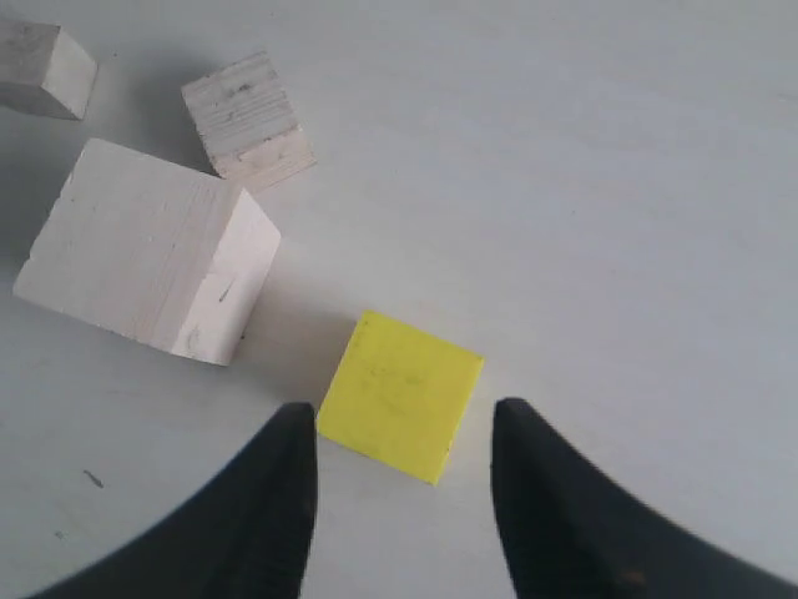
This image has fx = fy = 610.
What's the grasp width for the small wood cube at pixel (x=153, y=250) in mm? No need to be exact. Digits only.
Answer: 105
